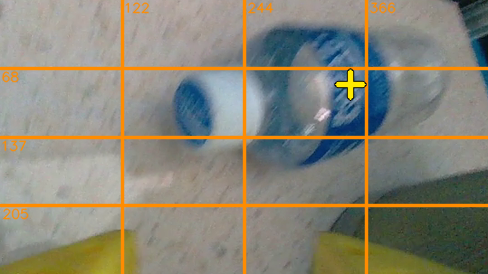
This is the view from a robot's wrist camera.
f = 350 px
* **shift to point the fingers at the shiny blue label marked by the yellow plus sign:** 1.9in right and 0.9in up
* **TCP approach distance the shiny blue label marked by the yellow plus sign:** 2.4in
